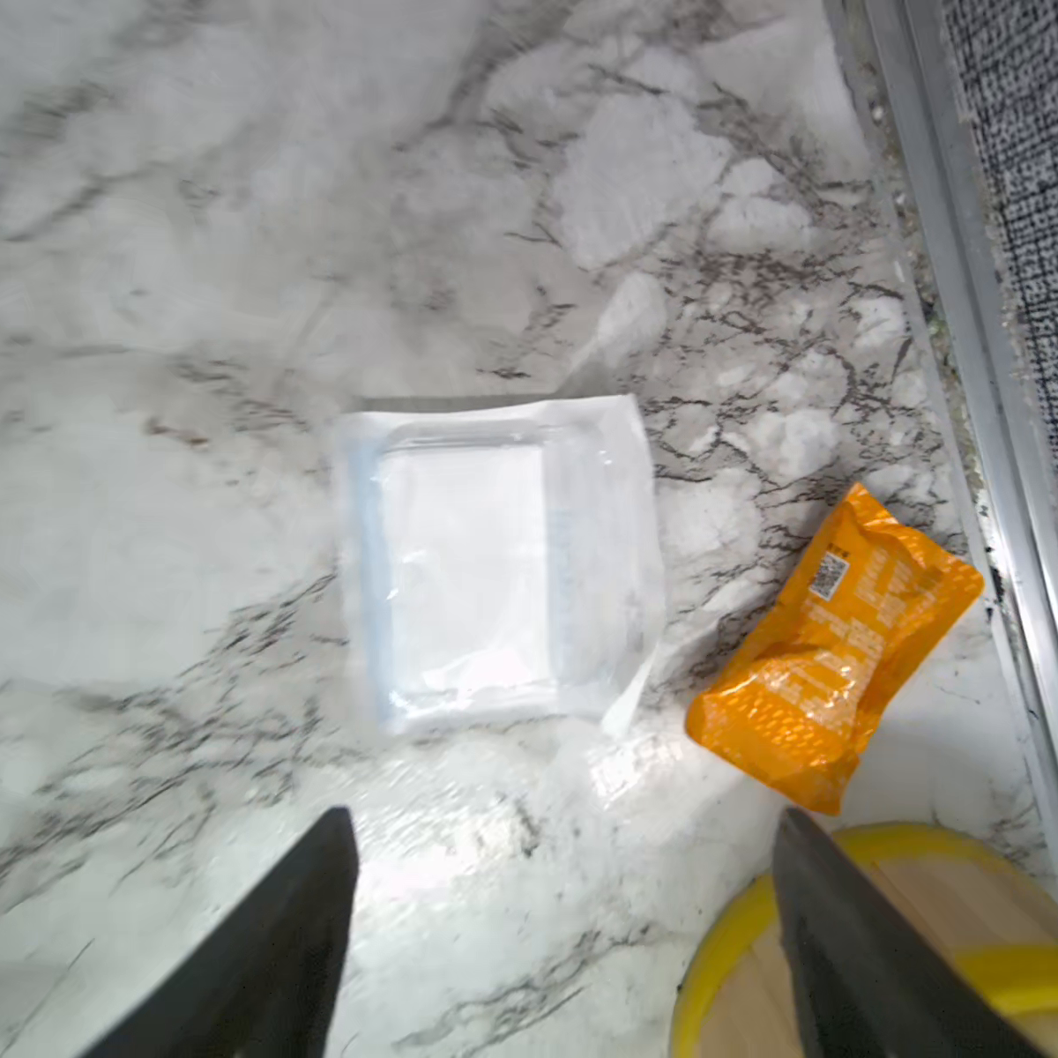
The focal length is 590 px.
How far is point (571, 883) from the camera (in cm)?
21.0
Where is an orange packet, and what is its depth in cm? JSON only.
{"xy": [832, 641], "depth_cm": 19.1}
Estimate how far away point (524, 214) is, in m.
0.186
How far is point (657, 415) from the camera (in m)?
0.198
